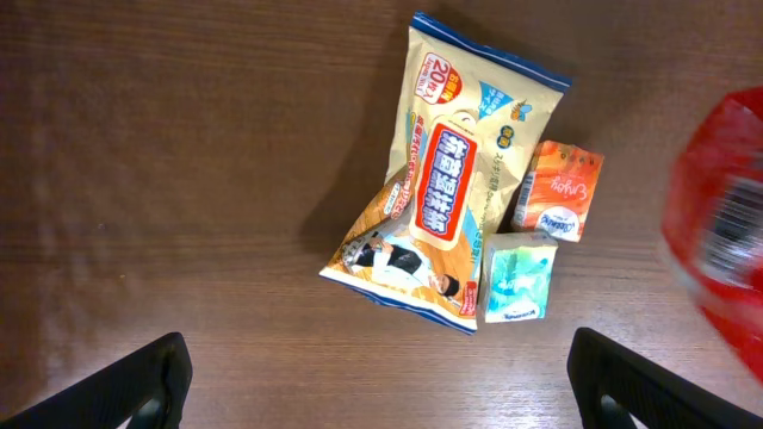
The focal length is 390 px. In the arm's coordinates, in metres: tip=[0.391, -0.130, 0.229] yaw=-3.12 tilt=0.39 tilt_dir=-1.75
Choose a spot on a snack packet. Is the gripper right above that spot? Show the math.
Snack packet: pixel (481, 97)
Going straight down, the gripper lands at: (360, 242)
Offset right in the picture ≈ 0.093 m
Offset up in the picture ≈ 0.112 m
Picture right, in the arm's axes = (cos(yaw), sin(yaw)) = (cos(-3.12), sin(-3.12)) = (-1.000, -0.022)
Picture up, in the arm's axes = (-sin(yaw), cos(yaw)) = (0.022, -1.000)
Move = offset right × picture right + offset up × picture up = 0.093 × (-1.000, -0.022) + 0.112 × (0.022, -1.000) = (-0.091, -0.114) m
Goal = tip + move = (0.391, -0.130) + (-0.091, -0.114) = (0.300, -0.244) m
Distance to move = √((-0.091)² + (-0.114)²) = 0.146 m
Lined up (within 0.02 m)? 0.146 ≥ 0.02, so no
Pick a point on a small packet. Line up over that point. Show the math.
Small packet: pixel (565, 167)
Going straight down, the gripper lands at: (360, 242)
Offset right in the picture ≈ 0.166 m
Offset up in the picture ≈ 0.058 m
Picture right, in the arm's axes = (cos(yaw), sin(yaw)) = (cos(-3.12), sin(-3.12)) = (-1.000, -0.022)
Picture up, in the arm's axes = (-sin(yaw), cos(yaw)) = (0.022, -1.000)
Move = offset right × picture right + offset up × picture up = 0.166 × (-1.000, -0.022) + 0.058 × (0.022, -1.000) = (-0.165, -0.062) m
Goal = tip + move = (0.391, -0.130) + (-0.165, -0.062) = (0.226, -0.192) m
Distance to move = √((-0.165)² + (-0.062)²) = 0.176 m
Lined up before moving (within 0.02 m)? 0.176 ≥ 0.02, so no
